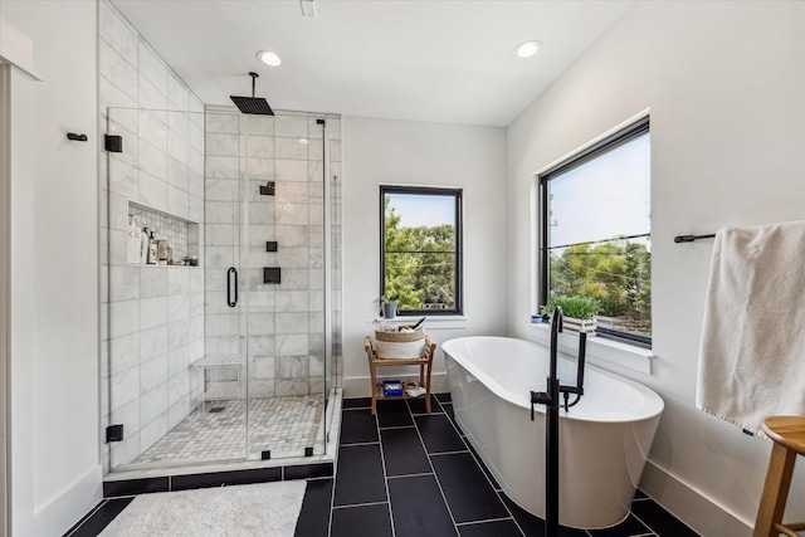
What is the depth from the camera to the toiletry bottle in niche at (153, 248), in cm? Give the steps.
Opposite edges: (153, 231), (153, 264)
Physical size across the view ≈ 22.5 cm
Size in the image = 264 − 231 = 33 px
Focal length ≈ 330 px
Depth = focal length × physical size / size in the image = 330 × 22.5 / 33 = 225.0 cm
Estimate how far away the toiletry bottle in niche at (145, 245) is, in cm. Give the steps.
Opposite edges: (145, 227), (143, 264)
Physical size across the view ≈ 23.9 cm
Size in the image = √((145 − 143)² + (264 − 227)²) = 37 px
Depth = focal length × physical size / size in the image = 330 × 23.9 / 37 = 213.2 cm
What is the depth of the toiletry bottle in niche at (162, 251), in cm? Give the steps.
Opposite edges: (162, 238), (162, 265)
Physical size across the view ≈ 18.4 cm
Size in the image = 265 − 238 = 27 px
Depth = focal length × physical size / size in the image = 330 × 18.4 / 27 = 224.9 cm
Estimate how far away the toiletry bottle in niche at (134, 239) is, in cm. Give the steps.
Opposite edges: (134, 215), (133, 264)
Physical size across the view ≈ 30.1 cm
Size in the image = √((134 − 133)² + (264 − 215)²) = 49 px
Depth = focal length × physical size / size in the image = 330 × 30.1 / 49 = 202.7 cm
